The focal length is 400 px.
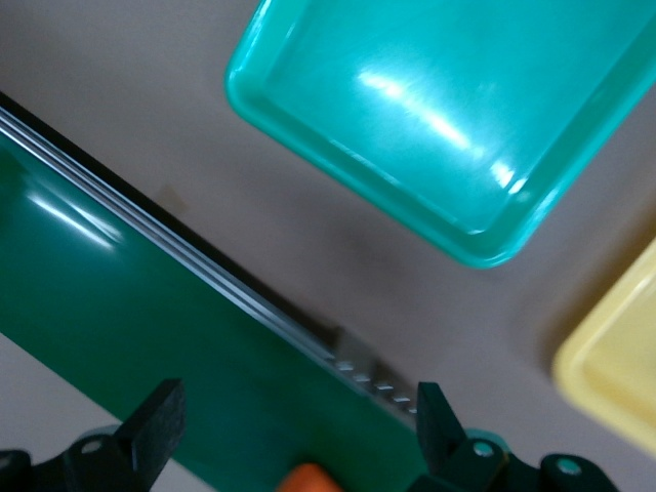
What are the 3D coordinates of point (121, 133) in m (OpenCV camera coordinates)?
(-0.183, -0.100, 0.344)

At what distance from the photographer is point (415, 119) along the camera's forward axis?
0.298 m

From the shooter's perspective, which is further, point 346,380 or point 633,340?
point 633,340

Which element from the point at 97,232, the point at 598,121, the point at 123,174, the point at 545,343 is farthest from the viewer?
the point at 123,174

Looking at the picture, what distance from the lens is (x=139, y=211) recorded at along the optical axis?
1.005 feet

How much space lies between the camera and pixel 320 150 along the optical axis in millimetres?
303

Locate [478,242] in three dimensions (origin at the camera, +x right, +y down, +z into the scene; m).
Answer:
(0.111, -0.004, 0.298)

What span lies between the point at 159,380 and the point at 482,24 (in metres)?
0.356

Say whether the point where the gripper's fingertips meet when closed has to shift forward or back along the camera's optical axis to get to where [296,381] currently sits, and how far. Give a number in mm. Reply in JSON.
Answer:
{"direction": "forward", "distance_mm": 122}

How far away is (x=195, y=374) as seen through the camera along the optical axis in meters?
0.300

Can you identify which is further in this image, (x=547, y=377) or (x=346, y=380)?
(x=547, y=377)

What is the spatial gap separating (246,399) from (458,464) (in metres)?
0.228

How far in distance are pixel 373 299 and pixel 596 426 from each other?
208mm

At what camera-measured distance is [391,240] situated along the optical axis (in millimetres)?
320

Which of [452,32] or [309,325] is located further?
[309,325]

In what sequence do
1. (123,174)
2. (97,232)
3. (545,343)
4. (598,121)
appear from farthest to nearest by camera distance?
1. (123,174)
2. (545,343)
3. (97,232)
4. (598,121)

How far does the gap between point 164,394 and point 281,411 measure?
175mm

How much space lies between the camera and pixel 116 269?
0.963 ft

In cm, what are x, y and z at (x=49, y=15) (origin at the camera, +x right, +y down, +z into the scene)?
(-23.8, -19.7, 33.4)

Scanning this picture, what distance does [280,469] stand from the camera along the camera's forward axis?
0.305 m

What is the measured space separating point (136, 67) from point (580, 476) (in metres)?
0.384

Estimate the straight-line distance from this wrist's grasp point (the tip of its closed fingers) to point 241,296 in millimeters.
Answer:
137

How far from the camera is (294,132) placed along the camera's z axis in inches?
11.95

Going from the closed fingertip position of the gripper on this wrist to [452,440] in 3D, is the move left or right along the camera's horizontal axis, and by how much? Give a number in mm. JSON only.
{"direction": "right", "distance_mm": 46}

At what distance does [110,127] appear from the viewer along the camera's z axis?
34.5 cm

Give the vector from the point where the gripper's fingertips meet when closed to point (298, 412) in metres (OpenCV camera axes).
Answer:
(-0.013, 0.062, 0.128)

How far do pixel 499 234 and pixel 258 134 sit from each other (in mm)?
204
